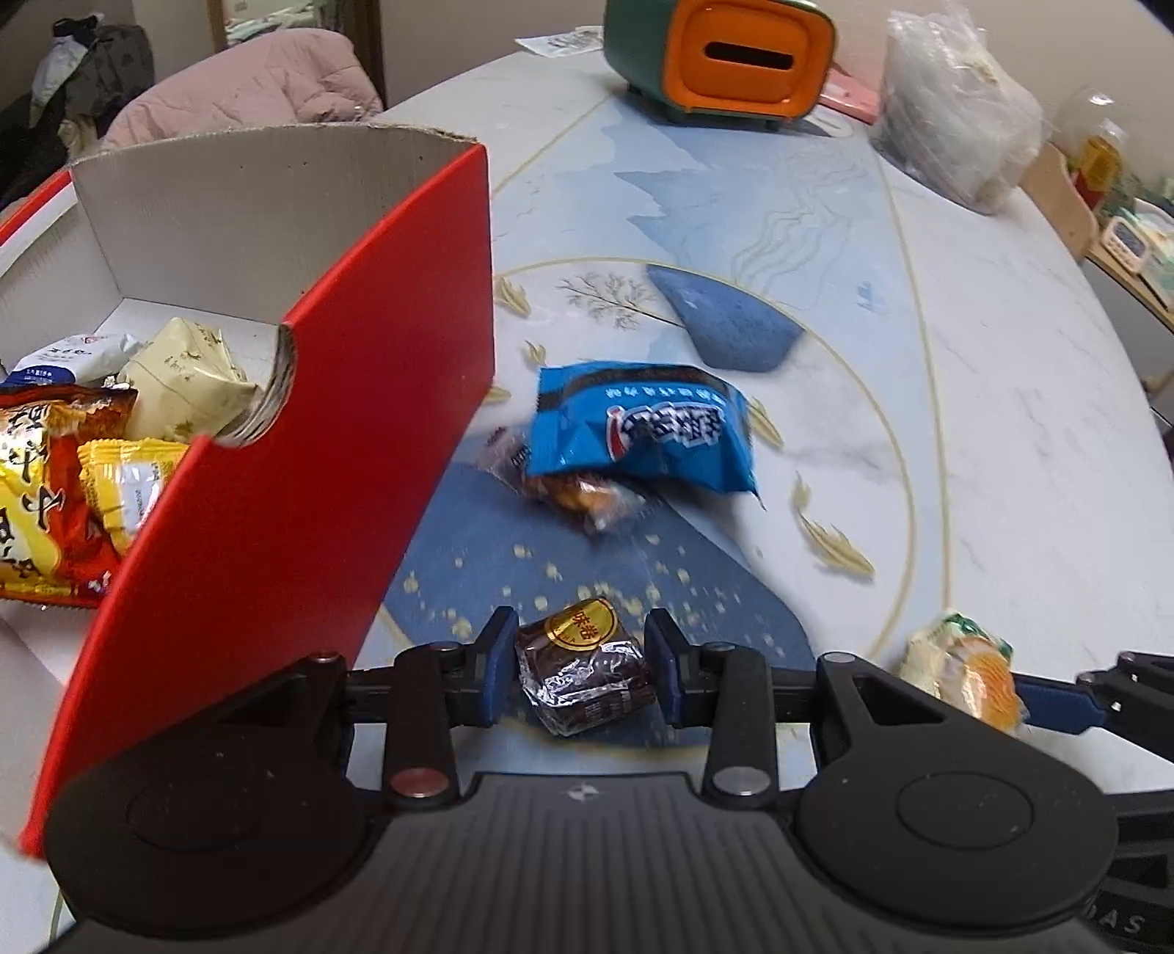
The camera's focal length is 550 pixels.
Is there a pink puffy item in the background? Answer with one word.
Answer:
Yes
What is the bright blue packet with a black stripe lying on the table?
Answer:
It is a wrapped snack or candy.
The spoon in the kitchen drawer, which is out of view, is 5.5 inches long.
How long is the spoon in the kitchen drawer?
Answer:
The spoon is 5.5 inches long.
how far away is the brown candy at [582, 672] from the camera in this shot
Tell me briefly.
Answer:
It's roughly 13.7 centimetres from the lens.
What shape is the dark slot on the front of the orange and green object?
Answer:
It is a long, narrow rectangle with rounded ends.
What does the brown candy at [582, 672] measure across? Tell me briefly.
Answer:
That'd be about 3.2 centimetres.
